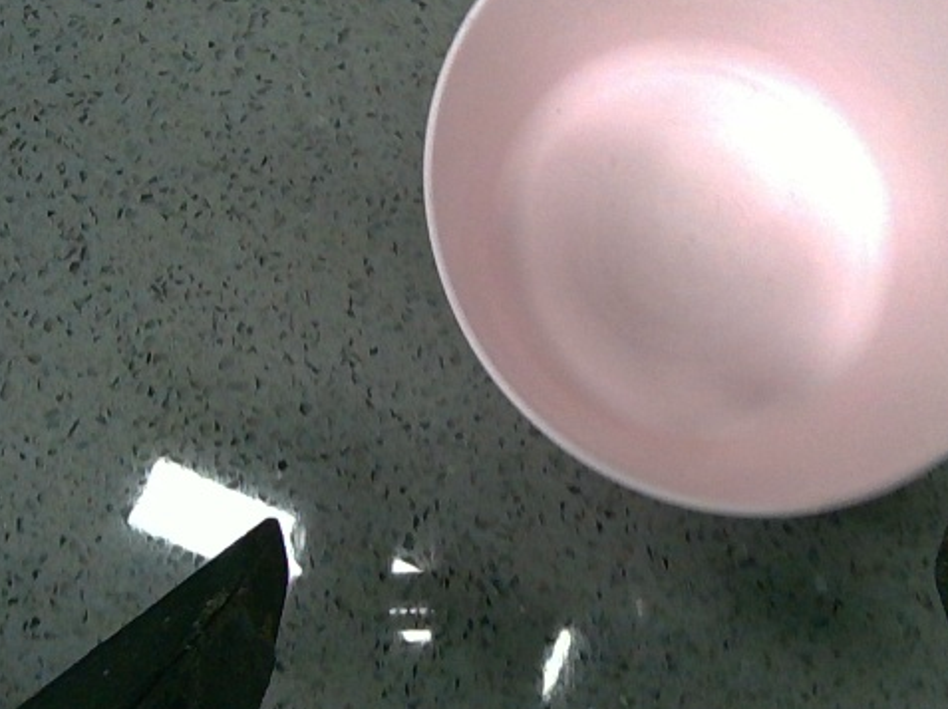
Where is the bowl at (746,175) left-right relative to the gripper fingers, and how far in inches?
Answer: 1.7 inches right
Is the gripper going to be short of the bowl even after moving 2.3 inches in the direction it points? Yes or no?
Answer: Yes
